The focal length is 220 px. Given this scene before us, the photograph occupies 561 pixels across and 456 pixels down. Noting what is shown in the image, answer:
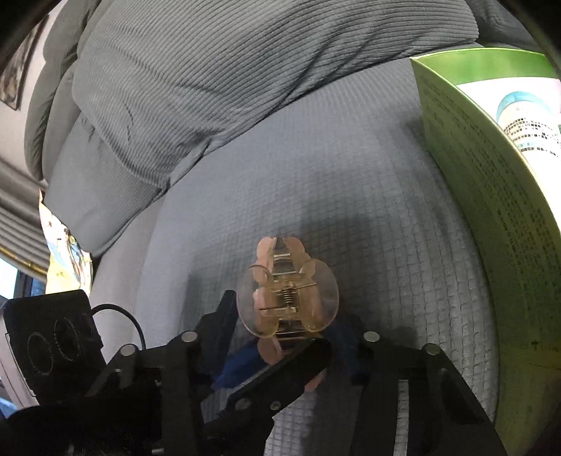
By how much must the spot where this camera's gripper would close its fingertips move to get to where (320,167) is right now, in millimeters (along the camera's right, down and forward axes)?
(33, -94, 37)

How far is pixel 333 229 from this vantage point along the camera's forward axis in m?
0.14

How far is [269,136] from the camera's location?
0.760 ft

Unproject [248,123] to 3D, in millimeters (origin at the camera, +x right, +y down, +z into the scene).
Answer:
(-42, -159, 265)

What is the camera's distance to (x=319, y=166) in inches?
6.57

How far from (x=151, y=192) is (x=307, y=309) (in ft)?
1.41

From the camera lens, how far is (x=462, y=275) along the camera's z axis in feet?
0.27

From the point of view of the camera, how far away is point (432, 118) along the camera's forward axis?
8.0 cm

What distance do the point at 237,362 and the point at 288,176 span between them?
0.494ft

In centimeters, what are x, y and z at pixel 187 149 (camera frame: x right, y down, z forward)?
(-15.1, -14.6, 31.0)

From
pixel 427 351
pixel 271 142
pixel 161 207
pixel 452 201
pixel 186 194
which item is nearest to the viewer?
pixel 427 351

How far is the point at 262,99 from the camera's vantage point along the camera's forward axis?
0.23m

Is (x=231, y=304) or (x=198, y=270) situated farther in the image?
(x=198, y=270)

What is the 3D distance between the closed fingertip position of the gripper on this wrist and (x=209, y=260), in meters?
0.10

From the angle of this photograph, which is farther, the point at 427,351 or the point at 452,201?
the point at 452,201

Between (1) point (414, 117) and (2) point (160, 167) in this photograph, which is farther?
(2) point (160, 167)

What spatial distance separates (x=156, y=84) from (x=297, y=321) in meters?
0.32

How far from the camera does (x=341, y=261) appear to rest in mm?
127

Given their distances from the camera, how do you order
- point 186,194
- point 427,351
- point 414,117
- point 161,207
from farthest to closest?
point 161,207, point 186,194, point 414,117, point 427,351

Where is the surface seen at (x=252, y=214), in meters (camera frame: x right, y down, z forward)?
(-0.023, -0.022, 0.191)

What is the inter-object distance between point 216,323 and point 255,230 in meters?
0.10

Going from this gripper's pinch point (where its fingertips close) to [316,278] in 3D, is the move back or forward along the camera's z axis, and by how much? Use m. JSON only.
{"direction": "back", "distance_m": 0.026}

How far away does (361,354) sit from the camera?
2.92 inches

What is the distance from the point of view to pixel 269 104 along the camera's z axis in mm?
241

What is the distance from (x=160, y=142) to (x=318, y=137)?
258 millimetres

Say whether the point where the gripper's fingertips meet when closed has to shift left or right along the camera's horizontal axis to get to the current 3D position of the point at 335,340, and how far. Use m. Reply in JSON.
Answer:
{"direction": "right", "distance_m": 0.024}

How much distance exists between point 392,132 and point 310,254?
0.12 meters
